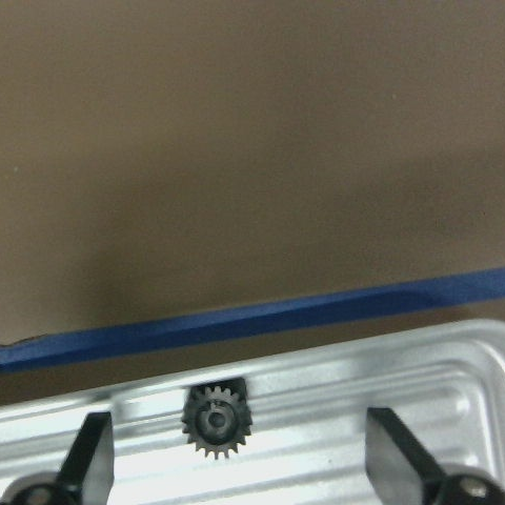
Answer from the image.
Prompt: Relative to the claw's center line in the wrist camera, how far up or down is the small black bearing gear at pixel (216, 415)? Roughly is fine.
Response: Up: 0.01 metres.

